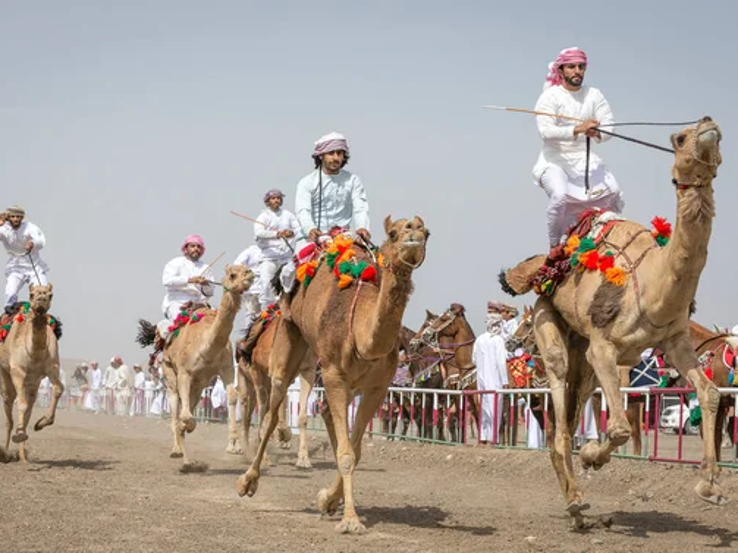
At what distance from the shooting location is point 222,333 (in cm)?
1575

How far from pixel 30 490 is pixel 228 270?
428 centimetres

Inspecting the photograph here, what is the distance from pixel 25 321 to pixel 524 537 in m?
10.2

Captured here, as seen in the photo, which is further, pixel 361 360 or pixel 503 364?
pixel 503 364

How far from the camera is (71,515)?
9.81 metres

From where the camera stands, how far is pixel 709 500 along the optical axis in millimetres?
8287

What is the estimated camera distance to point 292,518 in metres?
9.92

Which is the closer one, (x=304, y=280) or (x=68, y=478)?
(x=304, y=280)

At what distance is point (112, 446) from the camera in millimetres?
20481

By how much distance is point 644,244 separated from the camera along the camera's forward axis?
950 cm

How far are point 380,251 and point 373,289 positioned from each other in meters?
0.74

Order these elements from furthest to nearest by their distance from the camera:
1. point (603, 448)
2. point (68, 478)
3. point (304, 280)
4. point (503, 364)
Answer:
point (503, 364)
point (68, 478)
point (304, 280)
point (603, 448)

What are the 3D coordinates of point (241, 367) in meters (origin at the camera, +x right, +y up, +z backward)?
(-2.02, -1.44, -18.16)

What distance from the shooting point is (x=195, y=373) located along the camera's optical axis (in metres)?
16.2

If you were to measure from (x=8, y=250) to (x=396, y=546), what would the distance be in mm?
11710

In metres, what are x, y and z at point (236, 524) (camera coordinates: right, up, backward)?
(-1.09, -2.04, -9.41)

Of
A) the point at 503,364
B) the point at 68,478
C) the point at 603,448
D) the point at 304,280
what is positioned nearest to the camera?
the point at 603,448

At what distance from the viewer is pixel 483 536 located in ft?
29.4

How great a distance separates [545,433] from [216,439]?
9.36 m

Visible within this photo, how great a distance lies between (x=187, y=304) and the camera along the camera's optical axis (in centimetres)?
1749

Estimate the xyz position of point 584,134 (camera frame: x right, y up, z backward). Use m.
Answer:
(2.02, 1.33, -10.77)

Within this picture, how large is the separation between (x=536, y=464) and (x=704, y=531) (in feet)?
19.2

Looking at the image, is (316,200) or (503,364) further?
(503,364)
